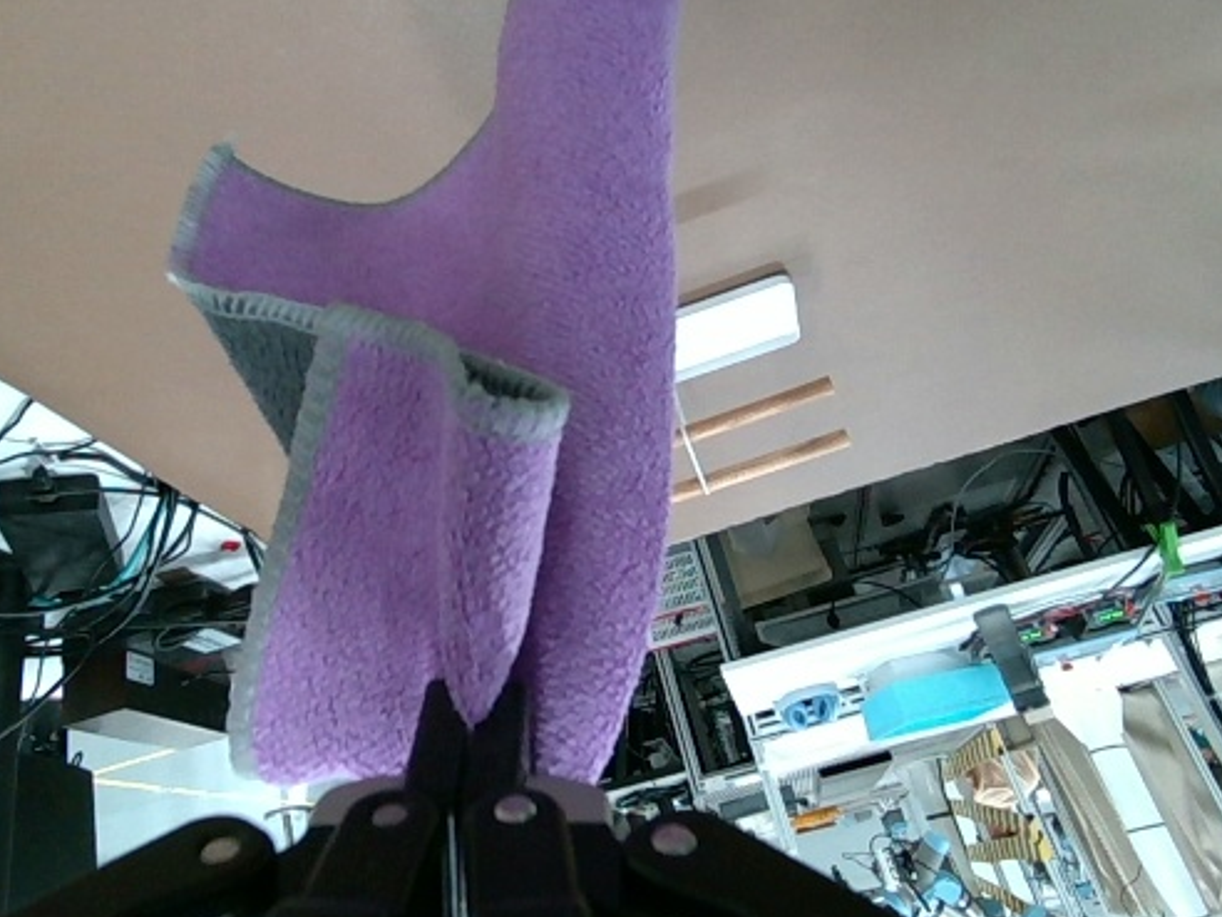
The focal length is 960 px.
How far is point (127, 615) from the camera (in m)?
0.922
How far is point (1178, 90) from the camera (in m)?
0.664
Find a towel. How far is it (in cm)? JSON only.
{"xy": [468, 533], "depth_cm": 14.0}
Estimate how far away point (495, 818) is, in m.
0.115
